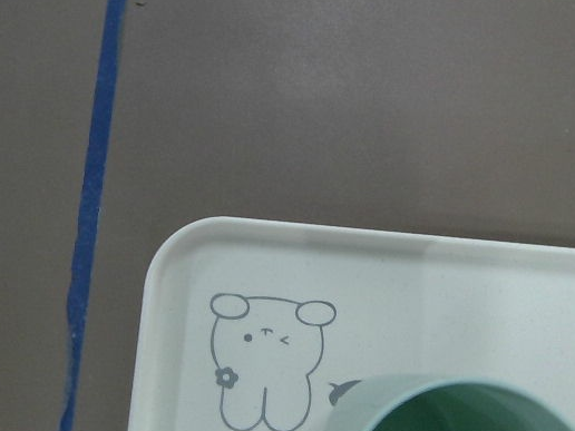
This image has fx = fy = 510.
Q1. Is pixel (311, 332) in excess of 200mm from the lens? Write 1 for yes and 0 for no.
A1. 1

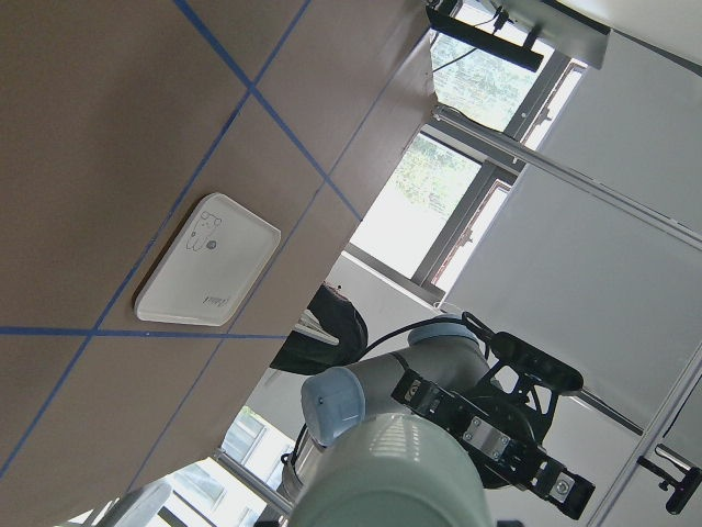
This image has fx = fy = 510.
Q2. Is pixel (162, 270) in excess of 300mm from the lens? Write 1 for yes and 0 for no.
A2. 1

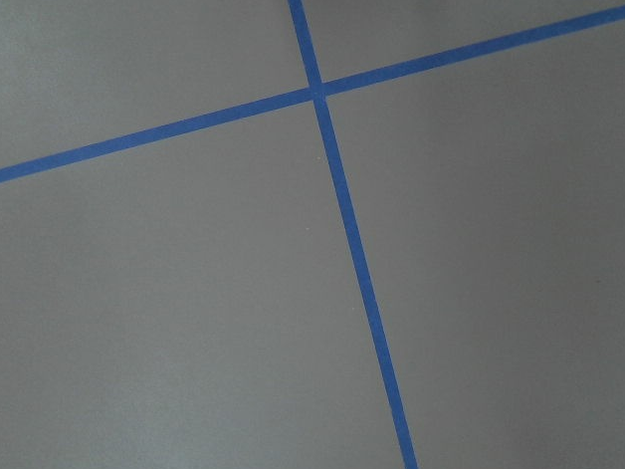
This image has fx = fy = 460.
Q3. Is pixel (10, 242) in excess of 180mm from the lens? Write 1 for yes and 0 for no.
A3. 1

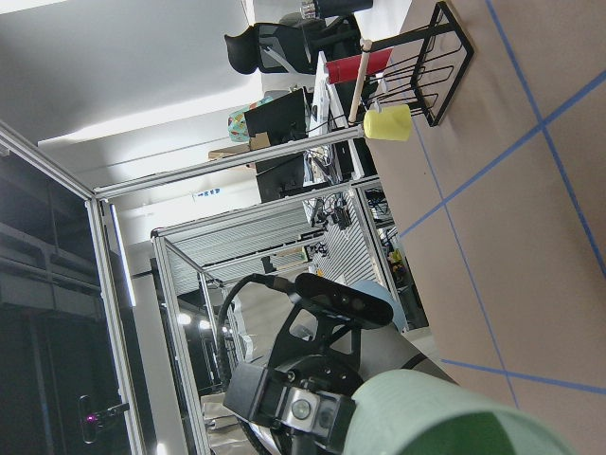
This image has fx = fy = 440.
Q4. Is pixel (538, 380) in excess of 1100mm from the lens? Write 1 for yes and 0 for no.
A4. 0

